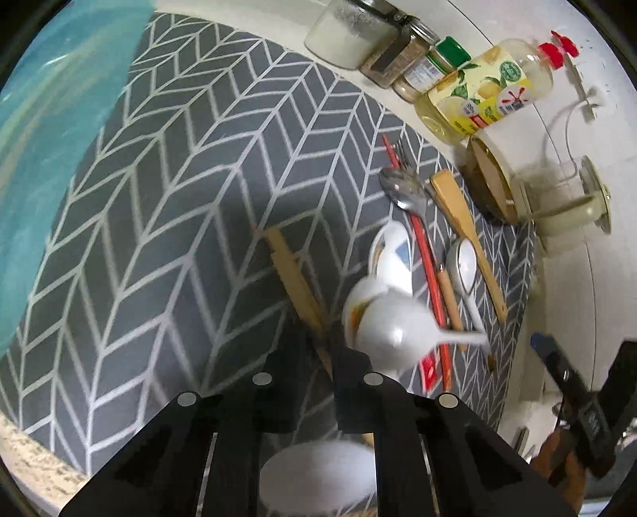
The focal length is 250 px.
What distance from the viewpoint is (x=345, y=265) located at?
0.148 m

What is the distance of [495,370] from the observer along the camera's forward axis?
234mm

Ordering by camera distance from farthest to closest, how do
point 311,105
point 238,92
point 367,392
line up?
point 311,105 → point 238,92 → point 367,392

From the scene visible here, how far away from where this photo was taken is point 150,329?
0.297 feet

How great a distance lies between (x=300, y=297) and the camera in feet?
0.407

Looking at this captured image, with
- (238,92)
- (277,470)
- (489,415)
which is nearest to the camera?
(277,470)

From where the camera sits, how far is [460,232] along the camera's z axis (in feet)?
0.724

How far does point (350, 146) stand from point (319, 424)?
0.193 metres

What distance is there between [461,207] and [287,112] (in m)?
0.204

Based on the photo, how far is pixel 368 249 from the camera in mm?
159

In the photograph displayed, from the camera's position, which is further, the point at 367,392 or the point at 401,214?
the point at 401,214

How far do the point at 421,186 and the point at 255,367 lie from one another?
0.200 meters

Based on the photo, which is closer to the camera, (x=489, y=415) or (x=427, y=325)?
(x=427, y=325)

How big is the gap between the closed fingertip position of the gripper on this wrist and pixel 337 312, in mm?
17

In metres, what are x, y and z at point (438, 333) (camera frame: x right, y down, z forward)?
(0.074, 0.039, 0.134)

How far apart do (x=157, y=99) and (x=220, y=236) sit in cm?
11.1

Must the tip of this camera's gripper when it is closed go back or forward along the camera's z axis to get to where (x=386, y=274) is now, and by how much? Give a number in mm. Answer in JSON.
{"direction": "forward", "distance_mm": 20}

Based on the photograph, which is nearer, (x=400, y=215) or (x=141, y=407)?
(x=141, y=407)

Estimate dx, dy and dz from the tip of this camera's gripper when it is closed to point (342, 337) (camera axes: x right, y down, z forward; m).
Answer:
(0.014, 0.004, 0.003)

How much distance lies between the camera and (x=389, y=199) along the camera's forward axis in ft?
0.592

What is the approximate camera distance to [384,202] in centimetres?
17.7

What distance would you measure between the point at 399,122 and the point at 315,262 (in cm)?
18.8

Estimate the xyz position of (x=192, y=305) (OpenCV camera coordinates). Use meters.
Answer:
(-0.058, 0.017, 0.103)

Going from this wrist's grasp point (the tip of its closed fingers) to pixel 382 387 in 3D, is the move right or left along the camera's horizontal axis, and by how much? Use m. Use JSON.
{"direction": "right", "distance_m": 0.022}

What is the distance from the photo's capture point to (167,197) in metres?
0.104

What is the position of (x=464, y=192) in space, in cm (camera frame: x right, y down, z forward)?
(18.1, -9.6, 25.5)

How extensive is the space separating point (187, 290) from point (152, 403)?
5.9cm
